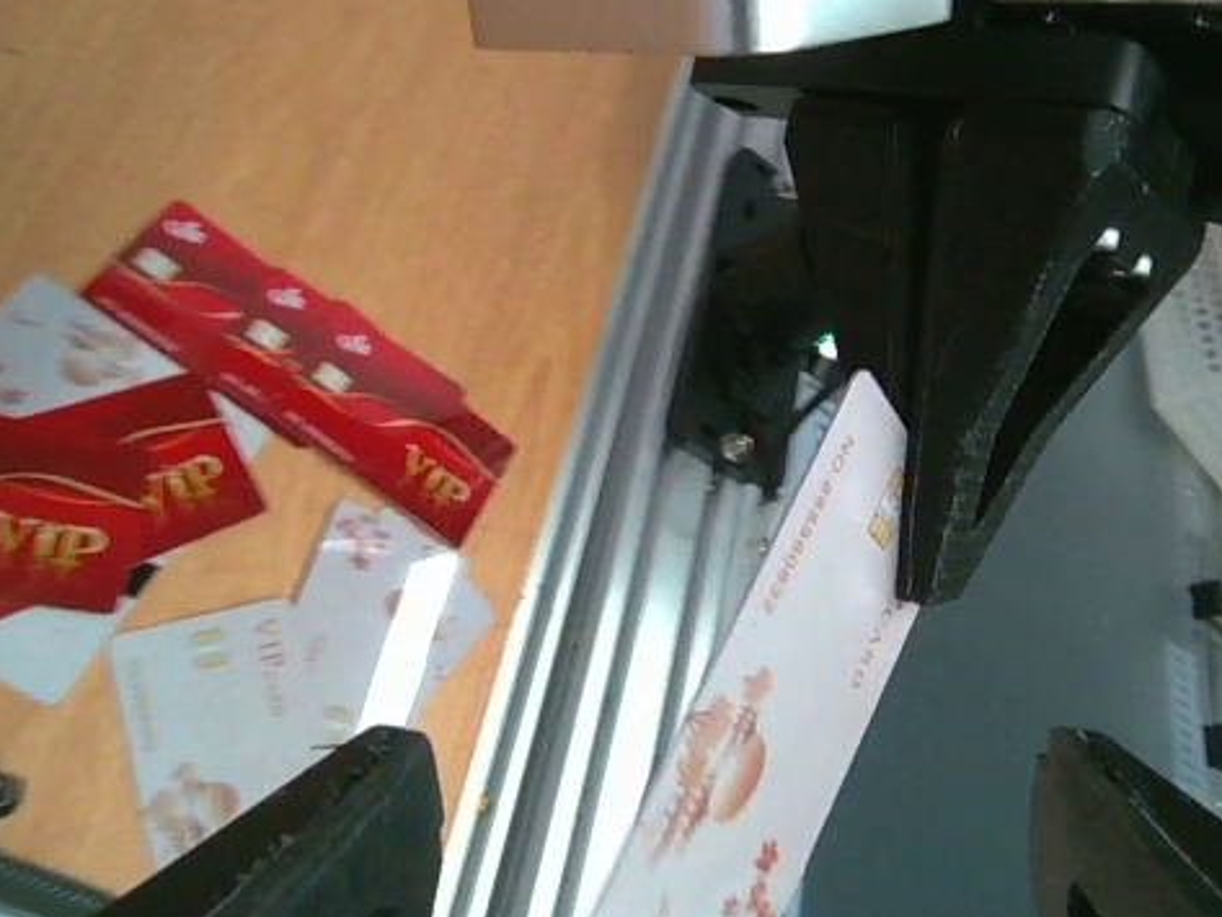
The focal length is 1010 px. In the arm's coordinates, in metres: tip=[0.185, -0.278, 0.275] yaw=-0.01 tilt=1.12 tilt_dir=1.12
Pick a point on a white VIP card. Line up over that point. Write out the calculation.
White VIP card: at (745, 789)
Where the gripper would land: (84, 895)
Gap right in the image ≈ 0.033 m
Gap up in the image ≈ 0.007 m
Image right, in the arm's axes = (cos(yaw), sin(yaw)) = (cos(-0.01), sin(-0.01)) = (1.000, -0.010)
Image up, in the arm's axes = (-sin(yaw), cos(yaw)) = (0.010, 1.000)
Move = gap right · image right + gap up · image up = 0.033 · (1.000, -0.010) + 0.007 · (0.010, 1.000) = (0.033, 0.007) m
Target = tip + move = (0.185, -0.278) + (0.033, 0.007) = (0.218, -0.271) m
Length of the move = √(0.033² + 0.007²) = 0.034 m
Lined up before the move (within 0.02 m)? 0.034 ≥ 0.02, so no
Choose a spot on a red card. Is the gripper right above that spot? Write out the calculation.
Red card: at (27, 517)
Where the gripper would land: (84, 895)
Gap right in the image ≈ -0.045 m
Gap up in the image ≈ 0.098 m
Image right, in the arm's axes = (cos(yaw), sin(yaw)) = (cos(-0.01), sin(-0.01)) = (1.000, -0.010)
Image up, in the arm's axes = (-sin(yaw), cos(yaw)) = (0.010, 1.000)
Move = gap right · image right + gap up · image up = -0.045 · (1.000, -0.010) + 0.098 · (0.010, 1.000) = (-0.044, 0.098) m
Target = tip + move = (0.185, -0.278) + (-0.044, 0.098) = (0.141, -0.180) m
Length of the move = √((-0.044)² + 0.098²) = 0.107 m
Lined up (within 0.02 m)? 0.107 ≥ 0.02, so no
